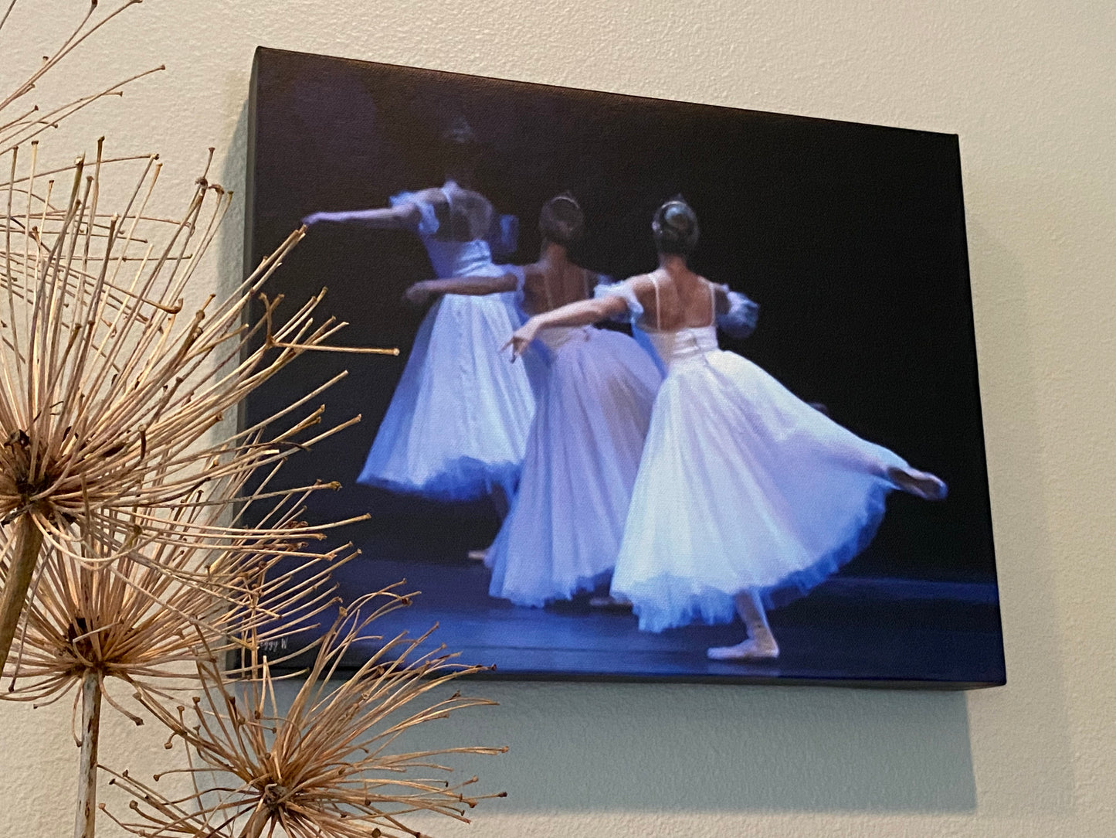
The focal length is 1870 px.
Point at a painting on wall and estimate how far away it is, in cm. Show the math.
Position in the image: (637, 378)
Opposite edges: (252, 165), (995, 573)
Span in pixels = √((995 − 252)² + (573 − 165)²) = 848 px
Physical span ≈ 43.5 cm
Distance = focal length × physical span / span in pixels = 1870 × 43.5 / 848 = 95.9 cm
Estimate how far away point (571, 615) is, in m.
0.921
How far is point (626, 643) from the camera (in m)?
0.922
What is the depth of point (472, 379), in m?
0.940
